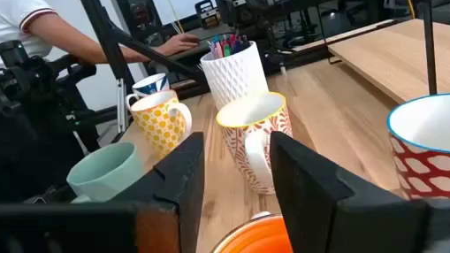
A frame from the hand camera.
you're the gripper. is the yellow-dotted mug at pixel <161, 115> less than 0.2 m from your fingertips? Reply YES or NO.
NO.
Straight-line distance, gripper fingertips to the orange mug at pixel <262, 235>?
0.105 m.
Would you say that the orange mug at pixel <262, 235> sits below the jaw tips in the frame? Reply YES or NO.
YES.
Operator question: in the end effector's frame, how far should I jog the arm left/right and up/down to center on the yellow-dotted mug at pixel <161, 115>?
Left: 0.097 m; down: 0.140 m.
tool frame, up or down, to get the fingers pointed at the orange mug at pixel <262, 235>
Down.
